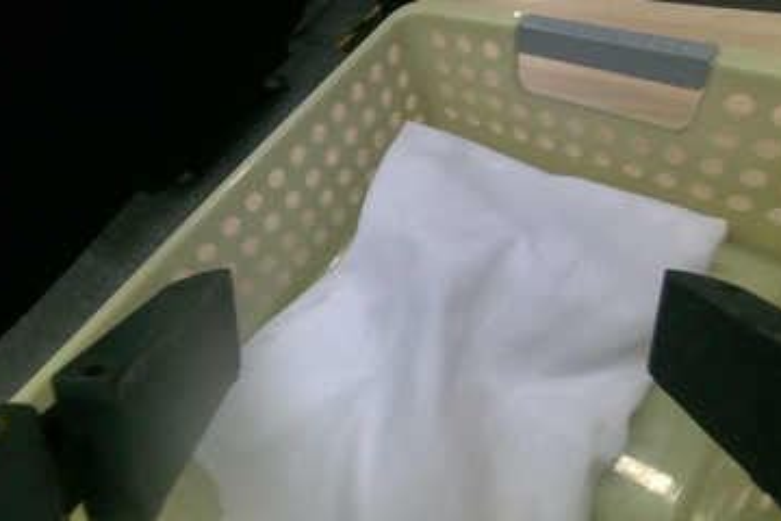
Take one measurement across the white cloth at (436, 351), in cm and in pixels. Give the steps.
Physical span: about 15.0 cm
Endpoints: (308, 290), (625, 441)
Span in the image = sqrt((625 - 308)^2 + (441 - 290)^2) = 351 px
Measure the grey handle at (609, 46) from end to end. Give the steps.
Physical span: about 7.7 cm
Endpoints: (520, 27), (708, 68)
Span in the image = sqrt((708 - 520)^2 + (68 - 27)^2) = 192 px
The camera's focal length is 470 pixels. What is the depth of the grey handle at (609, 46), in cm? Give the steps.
Distance from the camera = focal length * physical span / span in the image = 470 * 7.7 / 192 = 18.8 cm
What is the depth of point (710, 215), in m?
0.210
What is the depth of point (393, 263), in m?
0.203
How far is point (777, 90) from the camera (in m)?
0.159
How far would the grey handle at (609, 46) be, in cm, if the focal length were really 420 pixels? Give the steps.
Distance from the camera = focal length * physical span / span in the image = 420 * 7.7 / 192 = 16.8 cm
